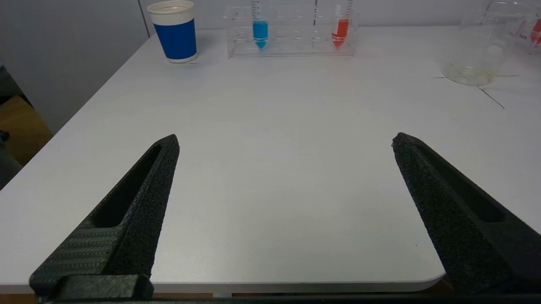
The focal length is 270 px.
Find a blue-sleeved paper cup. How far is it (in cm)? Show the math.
Pixel: (171, 13)
Opposite edges: (157, 33), (194, 30)
Apparent size = √((194 − 157)² + (33 − 30)²) = 37 px
Actual size ≈ 6.3 cm
Distance = focal length × actual size / apparent size = 270 × 6.3 / 37 = 46.0 cm
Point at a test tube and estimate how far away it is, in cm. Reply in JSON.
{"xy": [260, 32], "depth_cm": 50.9}
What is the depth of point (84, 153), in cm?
32.1
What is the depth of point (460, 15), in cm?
64.4
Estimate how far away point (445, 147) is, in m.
0.312
